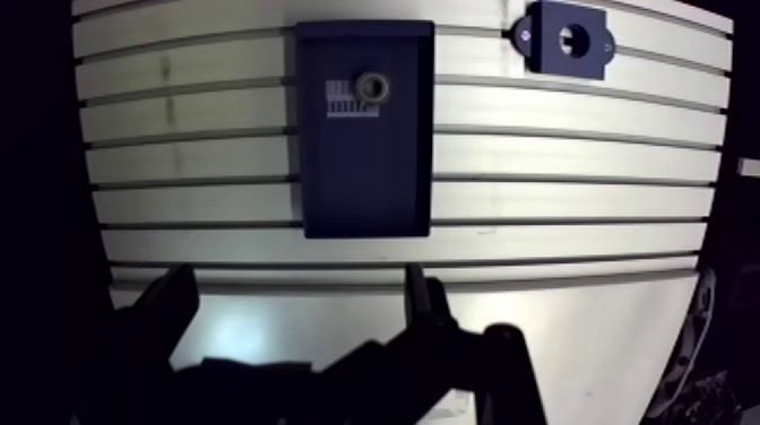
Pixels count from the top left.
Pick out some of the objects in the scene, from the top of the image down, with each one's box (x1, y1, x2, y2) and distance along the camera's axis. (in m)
- dark blue block with hole: [511, 1, 615, 79]; 0.366 m
- dark blue block with hole: [295, 20, 434, 238]; 0.399 m
- metal ring: [355, 72, 390, 105]; 0.400 m

